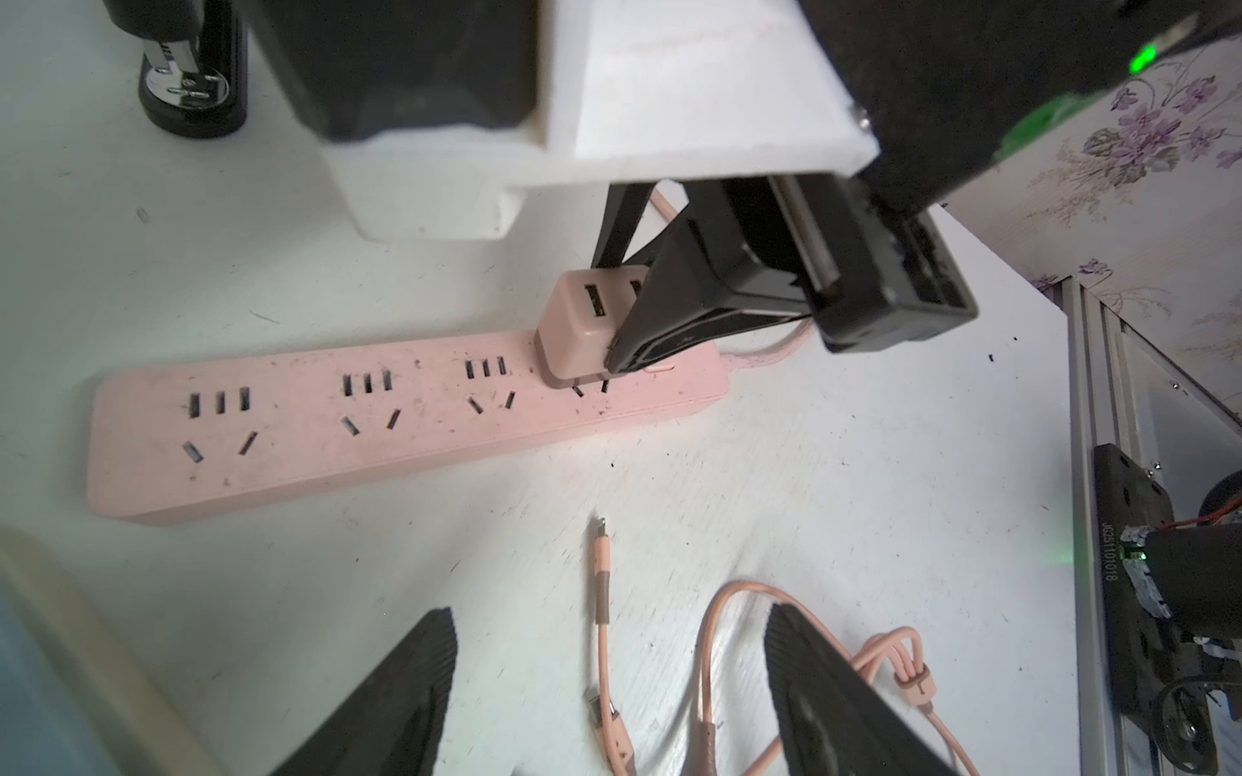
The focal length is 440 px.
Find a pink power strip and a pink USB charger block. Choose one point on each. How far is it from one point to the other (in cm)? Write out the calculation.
Pink power strip: at (303, 436), depth: about 14.5 cm
Pink USB charger block: at (583, 329), depth: about 14.5 cm
Offset across the image: about 9.9 cm
Depth offset = 14.5 - 14.5 = 0.0 cm
Distance = sqrt(offset across the image^2 + depth offset^2) = sqrt(9.9^2 + 0.0^2) = 9.9 cm
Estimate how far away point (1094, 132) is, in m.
0.409
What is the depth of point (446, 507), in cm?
17.5
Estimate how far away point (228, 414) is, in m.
0.140
